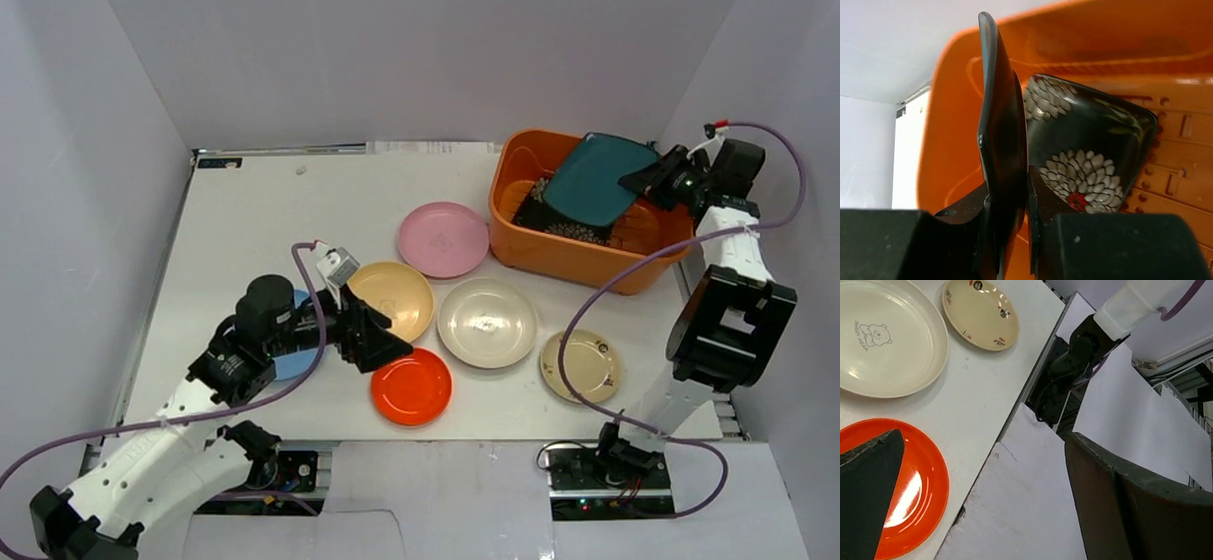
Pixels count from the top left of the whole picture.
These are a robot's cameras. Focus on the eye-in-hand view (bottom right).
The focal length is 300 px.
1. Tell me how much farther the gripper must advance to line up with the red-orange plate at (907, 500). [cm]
About 4.8 cm.
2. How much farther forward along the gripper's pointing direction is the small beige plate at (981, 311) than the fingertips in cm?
About 37.9 cm.
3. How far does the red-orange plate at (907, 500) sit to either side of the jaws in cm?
Left by 9.3 cm.
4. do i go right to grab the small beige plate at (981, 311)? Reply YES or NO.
NO.
